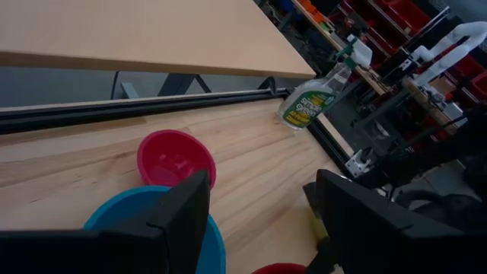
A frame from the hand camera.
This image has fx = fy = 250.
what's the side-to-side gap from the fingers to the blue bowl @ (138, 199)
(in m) Left: 0.132 m
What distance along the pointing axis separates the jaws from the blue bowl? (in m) Roughly 0.141 m
